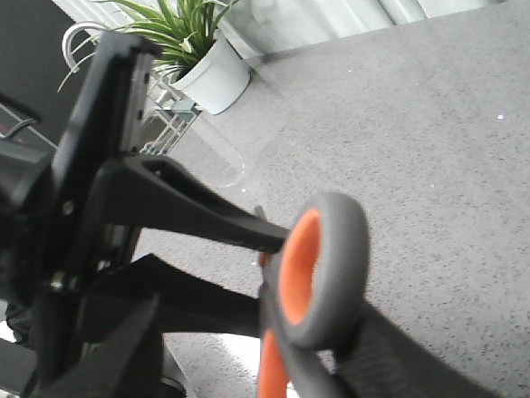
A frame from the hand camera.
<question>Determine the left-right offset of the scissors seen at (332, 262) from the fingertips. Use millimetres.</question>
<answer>right by 16 millimeters</answer>
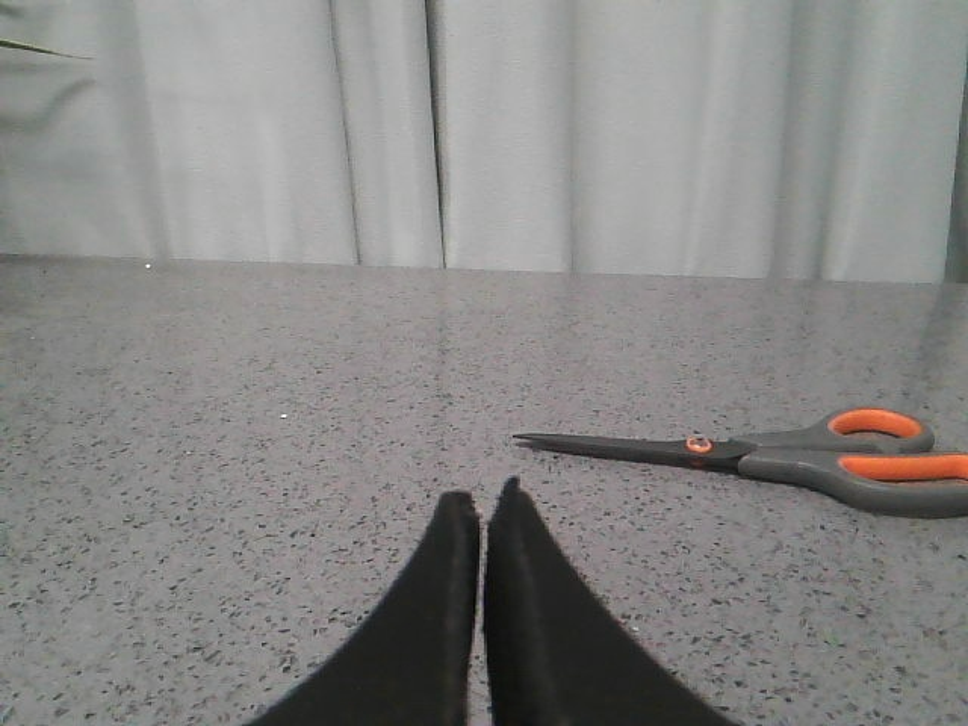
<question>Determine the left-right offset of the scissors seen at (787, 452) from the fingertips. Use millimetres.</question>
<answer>right by 130 millimeters</answer>
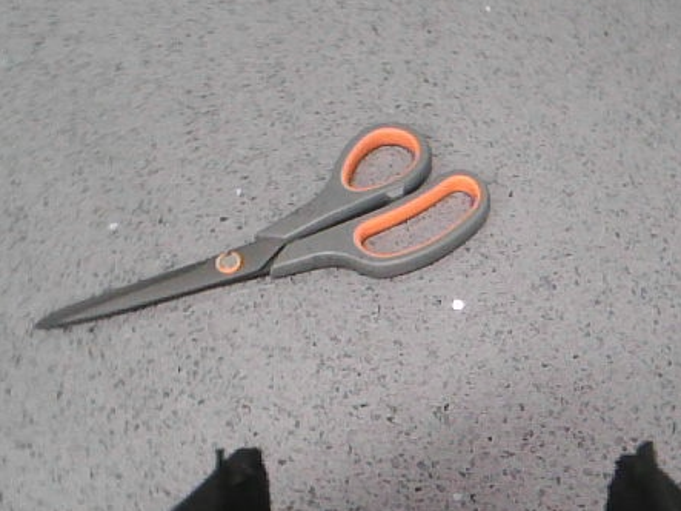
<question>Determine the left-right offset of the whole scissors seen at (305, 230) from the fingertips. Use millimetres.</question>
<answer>left by 57 millimeters</answer>
